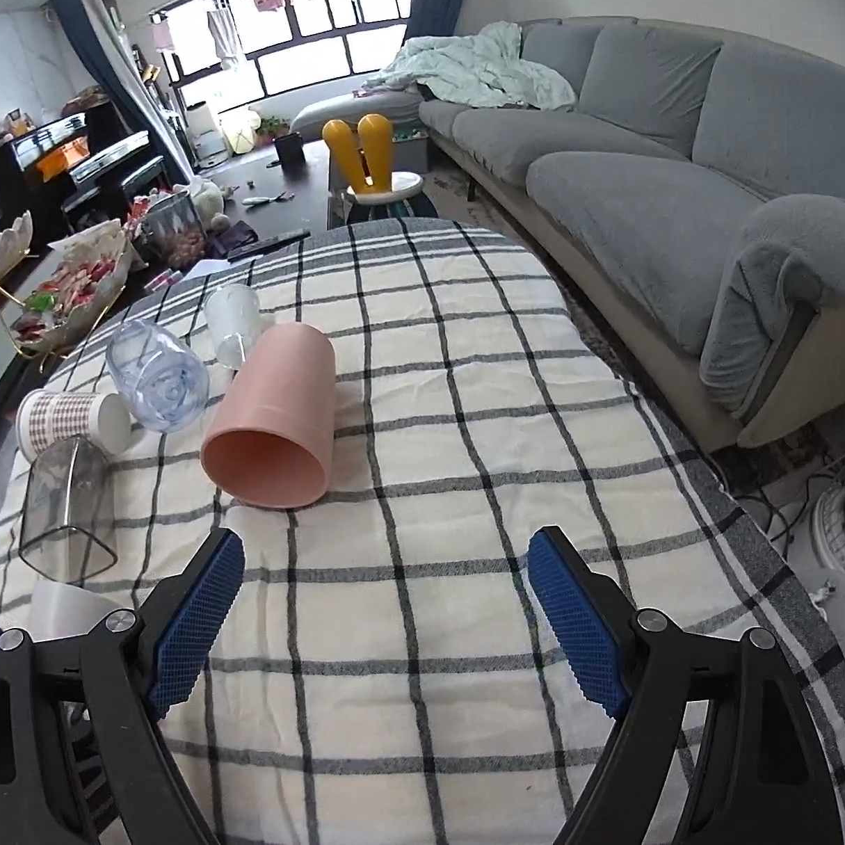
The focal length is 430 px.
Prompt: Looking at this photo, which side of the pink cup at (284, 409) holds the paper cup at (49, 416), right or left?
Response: left

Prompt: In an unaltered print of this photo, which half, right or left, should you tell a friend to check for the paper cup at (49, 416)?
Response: left

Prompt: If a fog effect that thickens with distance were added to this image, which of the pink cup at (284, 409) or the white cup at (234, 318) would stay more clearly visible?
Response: the pink cup

